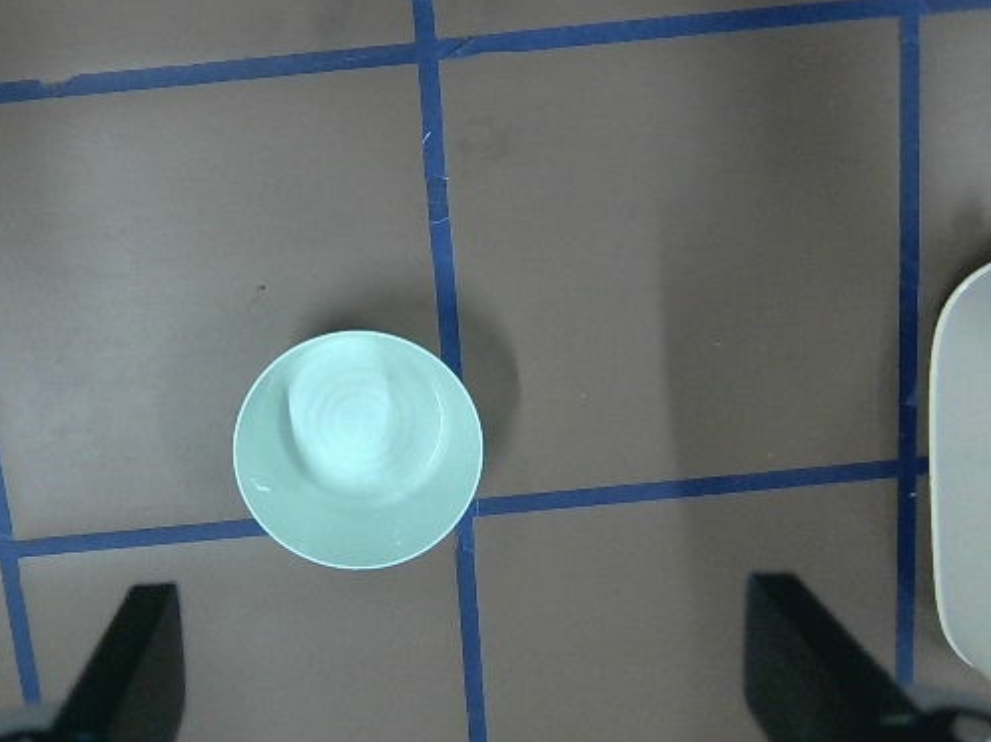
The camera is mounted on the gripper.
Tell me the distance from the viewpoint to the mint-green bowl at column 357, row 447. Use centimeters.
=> Approximately 48.3 cm.
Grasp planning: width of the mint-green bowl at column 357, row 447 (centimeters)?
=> Approximately 12.1 cm.
